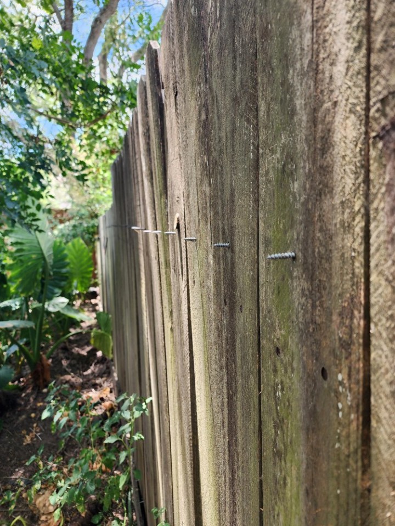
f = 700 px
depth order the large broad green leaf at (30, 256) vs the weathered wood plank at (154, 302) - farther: the large broad green leaf
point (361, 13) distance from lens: 1.84 meters
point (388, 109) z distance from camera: 1.83 meters
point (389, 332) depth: 1.84 meters
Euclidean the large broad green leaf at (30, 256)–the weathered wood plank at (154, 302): 2.33 meters
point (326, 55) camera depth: 1.87 meters
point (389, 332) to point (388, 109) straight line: 0.58 meters
